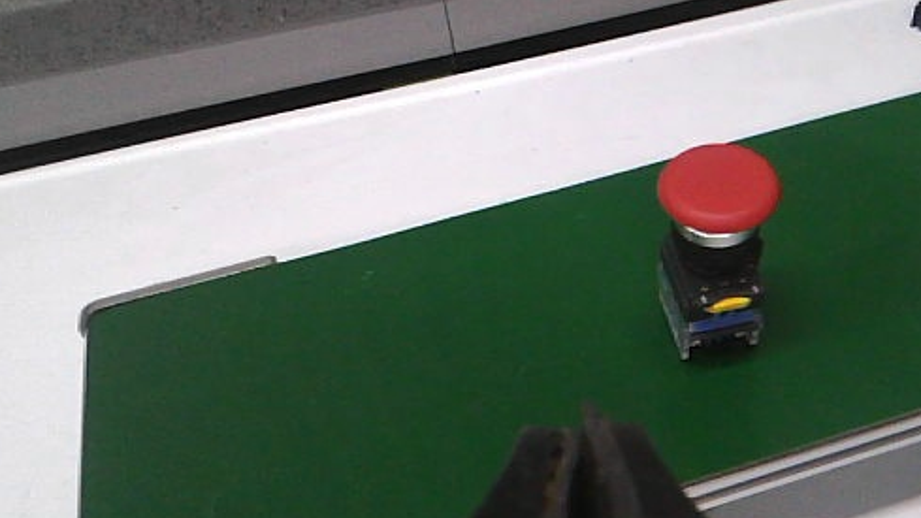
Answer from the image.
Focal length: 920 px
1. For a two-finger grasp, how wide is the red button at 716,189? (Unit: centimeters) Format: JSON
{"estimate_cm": 3.7}
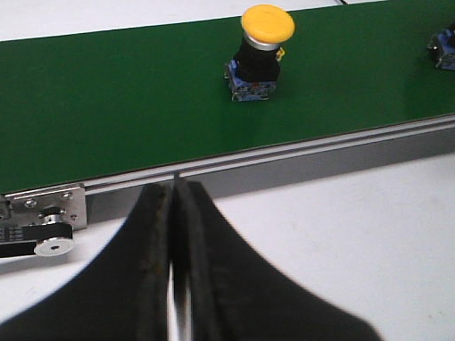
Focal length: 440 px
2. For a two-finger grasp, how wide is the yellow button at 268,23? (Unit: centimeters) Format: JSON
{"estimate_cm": 3.6}
